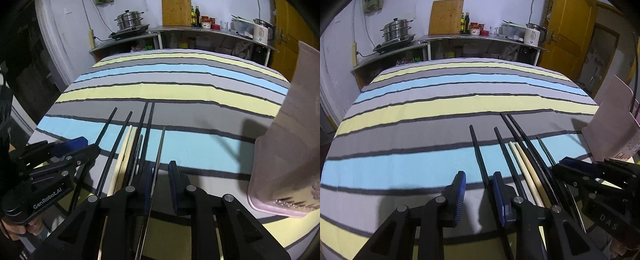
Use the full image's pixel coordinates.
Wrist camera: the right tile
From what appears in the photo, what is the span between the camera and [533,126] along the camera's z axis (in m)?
0.18

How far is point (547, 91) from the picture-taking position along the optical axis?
0.914 ft

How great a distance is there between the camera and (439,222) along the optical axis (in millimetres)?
56

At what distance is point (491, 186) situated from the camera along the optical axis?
0.12 m

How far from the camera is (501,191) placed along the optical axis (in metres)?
0.09

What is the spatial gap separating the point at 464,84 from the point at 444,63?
162 mm

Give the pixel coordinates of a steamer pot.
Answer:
(398, 30)

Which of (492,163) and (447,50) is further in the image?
(447,50)

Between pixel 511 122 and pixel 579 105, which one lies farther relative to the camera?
pixel 579 105

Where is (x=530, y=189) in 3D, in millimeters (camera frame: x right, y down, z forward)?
(54, 62, 118)

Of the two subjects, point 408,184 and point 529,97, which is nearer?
point 408,184

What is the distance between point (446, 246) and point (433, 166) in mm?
83

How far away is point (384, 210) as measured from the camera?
8.3 cm

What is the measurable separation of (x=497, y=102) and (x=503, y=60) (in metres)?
0.28

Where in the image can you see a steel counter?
(474,36)

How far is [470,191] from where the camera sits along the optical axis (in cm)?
11.3

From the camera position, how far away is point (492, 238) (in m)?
0.08

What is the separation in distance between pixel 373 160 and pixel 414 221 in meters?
0.12

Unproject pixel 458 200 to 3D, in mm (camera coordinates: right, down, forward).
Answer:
(-15, 47, 77)
